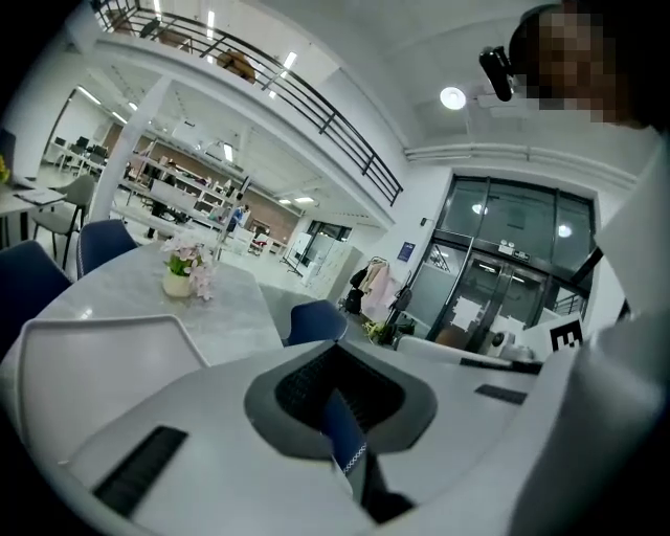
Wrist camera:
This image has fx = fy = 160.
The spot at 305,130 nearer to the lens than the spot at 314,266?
Yes
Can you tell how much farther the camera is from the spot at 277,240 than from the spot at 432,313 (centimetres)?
313cm
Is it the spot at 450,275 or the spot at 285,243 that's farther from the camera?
The spot at 285,243
